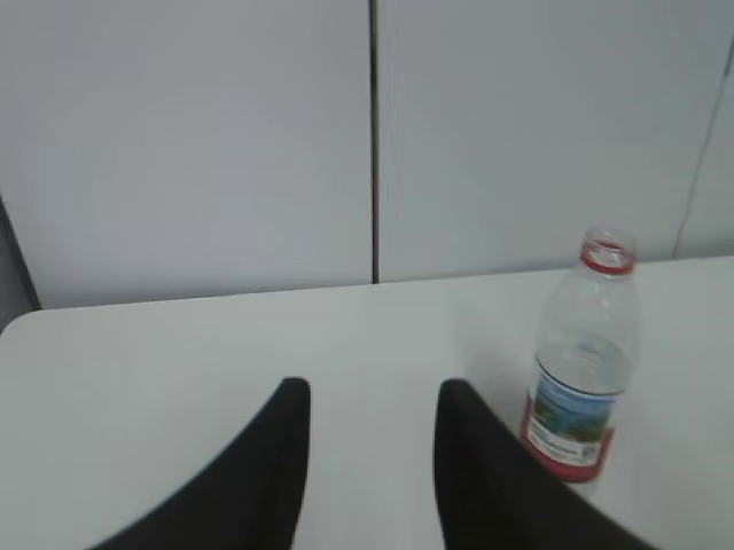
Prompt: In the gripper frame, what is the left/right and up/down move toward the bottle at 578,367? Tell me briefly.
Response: Shift 13.1 centimetres right and 12.0 centimetres down.

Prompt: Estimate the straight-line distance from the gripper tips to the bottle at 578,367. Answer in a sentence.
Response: Measured from the fingertips, the bottle at 578,367 is 27.8 centimetres away.

